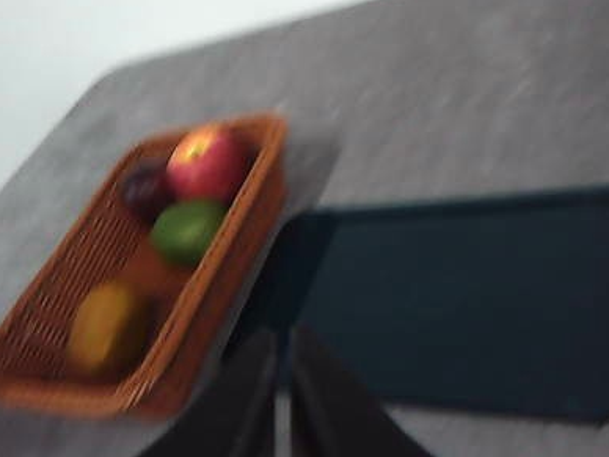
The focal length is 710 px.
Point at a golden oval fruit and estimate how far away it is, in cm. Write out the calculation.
Position in the image: (112, 329)
Edges: (97, 376), (120, 282)
Size in pixels = sqrt((120 - 97)^2 + (376 - 282)^2) = 97 px
True size ≈ 7.1 cm
Depth = focal length * true size / size in pixels = 710 * 7.1 / 97 = 52.0 cm
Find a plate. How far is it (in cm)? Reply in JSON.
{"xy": [471, 300], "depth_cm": 43.8}
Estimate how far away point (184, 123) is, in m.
0.83
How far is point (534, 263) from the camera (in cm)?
43.6
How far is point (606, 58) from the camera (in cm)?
55.0
